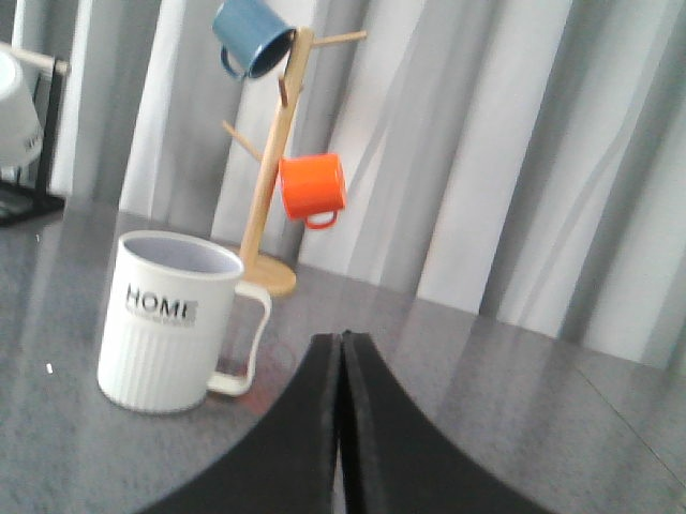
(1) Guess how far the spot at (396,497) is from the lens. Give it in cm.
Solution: 5.8 centimetres
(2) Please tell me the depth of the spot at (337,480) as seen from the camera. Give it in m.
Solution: 0.258 metres
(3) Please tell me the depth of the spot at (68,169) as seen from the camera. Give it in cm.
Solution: 76.1 centimetres
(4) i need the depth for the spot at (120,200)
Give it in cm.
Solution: 78.1 centimetres
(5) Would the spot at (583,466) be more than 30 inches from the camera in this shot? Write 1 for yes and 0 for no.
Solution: 0
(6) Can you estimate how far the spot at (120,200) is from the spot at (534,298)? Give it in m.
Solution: 0.623 metres
